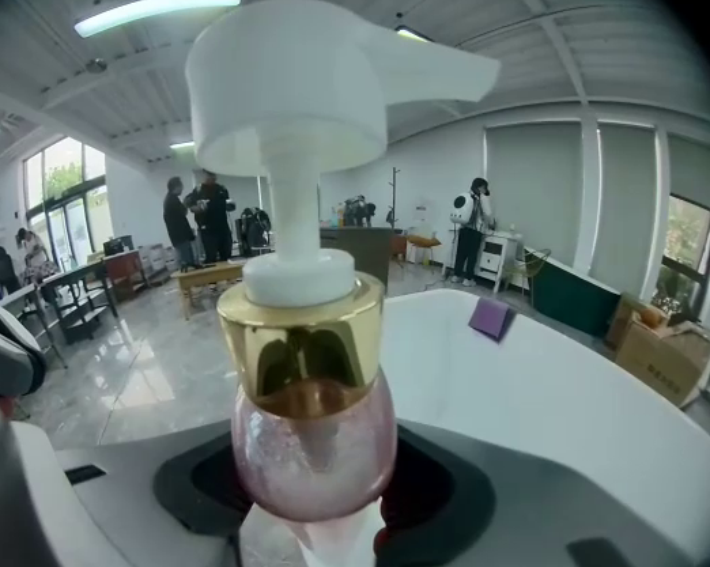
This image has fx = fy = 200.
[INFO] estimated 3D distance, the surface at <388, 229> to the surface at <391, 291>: 4 ft
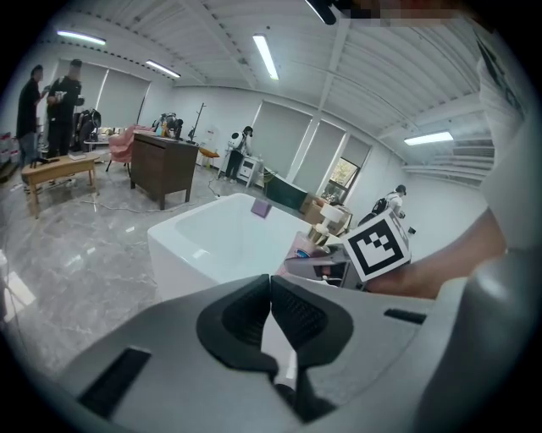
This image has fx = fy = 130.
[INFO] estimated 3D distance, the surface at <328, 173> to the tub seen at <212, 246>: 13 ft
